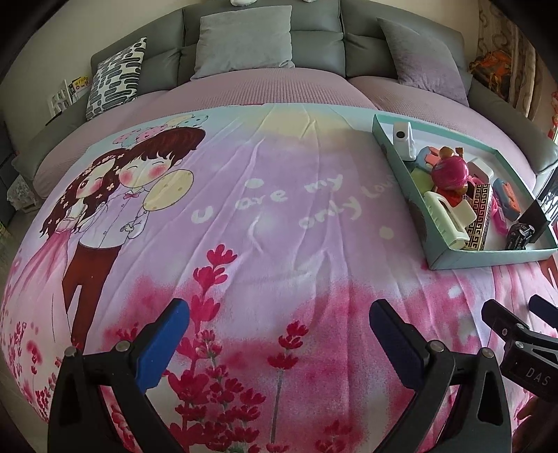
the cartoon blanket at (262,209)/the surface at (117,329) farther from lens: cartoon blanket at (262,209)
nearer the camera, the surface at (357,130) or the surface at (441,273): surface at (441,273)
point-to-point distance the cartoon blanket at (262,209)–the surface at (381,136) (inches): 7
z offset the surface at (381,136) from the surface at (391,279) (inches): 4
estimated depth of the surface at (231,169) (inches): 9
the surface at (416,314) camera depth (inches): 5
